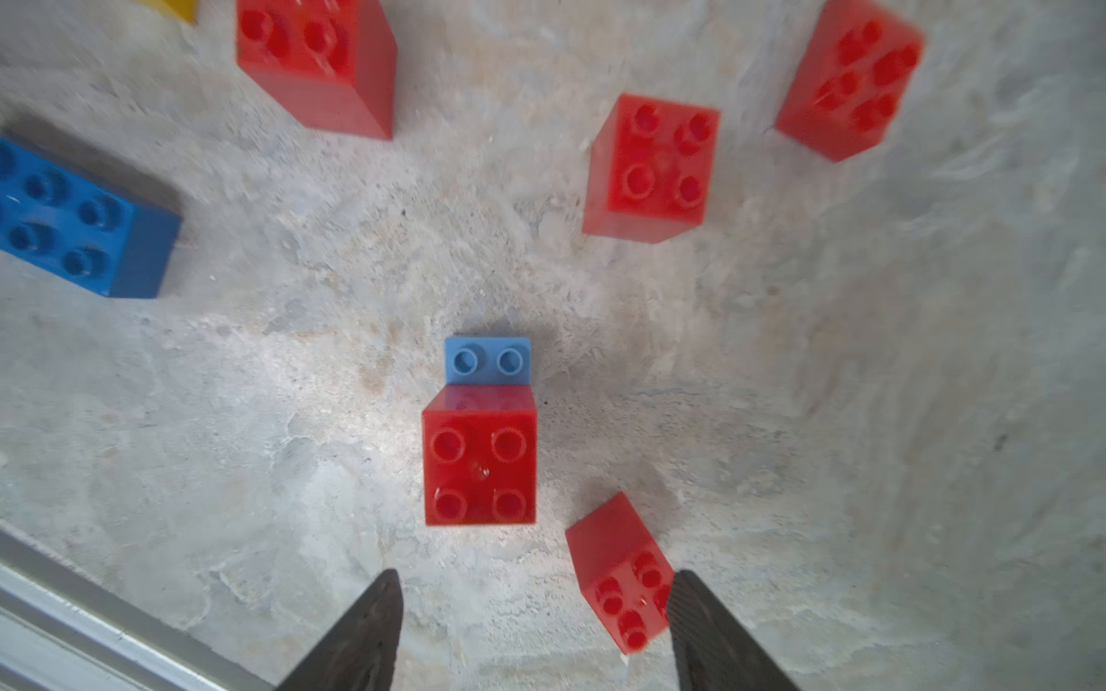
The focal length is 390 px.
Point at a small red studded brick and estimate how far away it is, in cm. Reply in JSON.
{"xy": [479, 467], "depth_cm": 10.6}
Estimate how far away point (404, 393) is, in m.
0.160
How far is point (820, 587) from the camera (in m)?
0.191
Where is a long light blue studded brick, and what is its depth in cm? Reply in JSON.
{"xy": [488, 360], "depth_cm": 14.2}
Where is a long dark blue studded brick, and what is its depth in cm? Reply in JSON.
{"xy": [79, 220], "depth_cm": 12.2}
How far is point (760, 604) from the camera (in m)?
0.189
